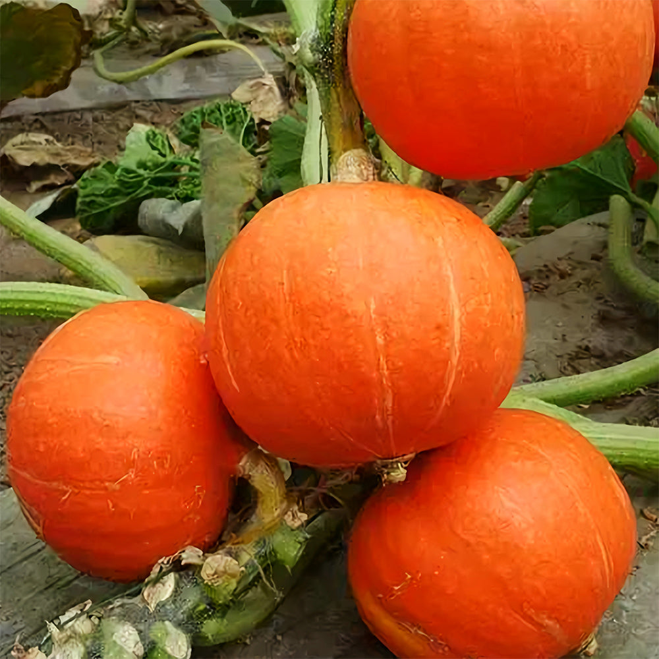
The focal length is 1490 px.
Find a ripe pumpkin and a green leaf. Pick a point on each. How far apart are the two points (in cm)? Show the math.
Ripe pumpkin: at (364, 323), depth ≈ 70.4 cm
Green leaf: at (225, 190), depth ≈ 95.6 cm
Gap in the image plane ≈ 12.0 cm
Depth gap = 95.6 − 70.4 = 25.2 cm
Distance = √(gap in the image plane² + depth gap²) = √(12.0² + 25.2²) = 27.9 cm
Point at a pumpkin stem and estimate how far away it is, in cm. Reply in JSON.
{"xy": [267, 497], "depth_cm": 79.1}
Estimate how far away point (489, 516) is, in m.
0.749
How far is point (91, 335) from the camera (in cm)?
78.2
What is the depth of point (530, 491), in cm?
75.7
